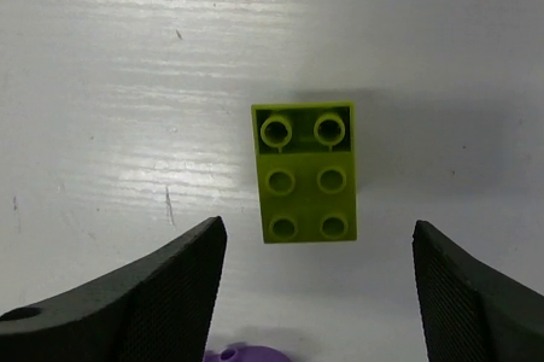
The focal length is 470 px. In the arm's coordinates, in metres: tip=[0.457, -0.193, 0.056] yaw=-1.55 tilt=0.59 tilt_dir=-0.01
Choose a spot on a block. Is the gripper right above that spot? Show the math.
Block: at (304, 140)
Going straight down, the gripper lands at: (318, 219)
Gap right in the image ≈ -0.003 m
Gap up in the image ≈ 0.026 m
Image right, in the arm's axes = (cos(yaw), sin(yaw)) = (cos(-1.55), sin(-1.55)) = (0.021, -1.000)
Image up, in the arm's axes = (-sin(yaw), cos(yaw)) = (1.000, 0.021)
Move = gap right × image right + gap up × image up = -0.003 × (0.021, -1.000) + 0.026 × (1.000, 0.021) = (0.026, 0.004) m
Target = tip + move = (0.457, -0.193) + (0.026, 0.004) = (0.483, -0.189) m
Length of the move = √(0.026² + 0.004²) = 0.026 m
Lined up (within 0.02 m)? 0.026 ≥ 0.02, so no
